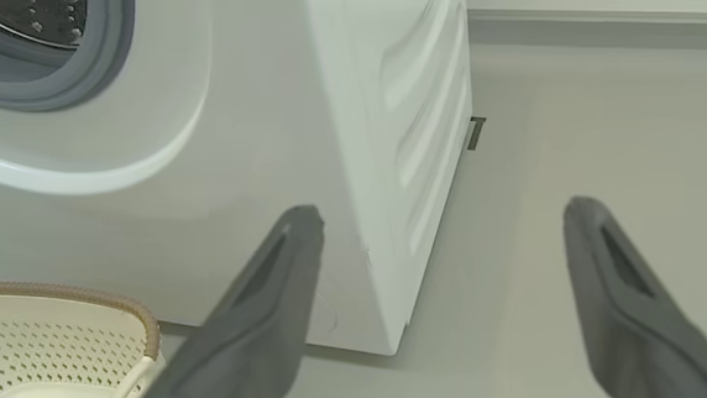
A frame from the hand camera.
> Let me know whether the point at (120, 61) is farther from the camera than 10 inches.
Yes
> What depth does the camera see the point at (364, 55) at, in inches? Roughly is fine. Say it as you would aloud.
Eighteen inches
> Calculate the distance from the point at (326, 346) to the point at (347, 239). Answer in inches. Roughly is fine. Say it as you would aloud.
Seven inches
> Find the depth of the point at (497, 394). Answer in inches. Roughly is fine. Say it as you would aloud.
Twenty-four inches
> Depth estimate for the point at (331, 344), please. Answer in inches. Roughly is fine. Say it as you would aloud.
Twenty-six inches
> Distance, the point at (120, 61) to the point at (404, 318), in inches? Roughly is fine. Say it as you would aloud.
Fourteen inches
> What is the distance between the camera and the point at (347, 239), in inches? Roughly is fine. Say it as you would aloud.
Twenty inches
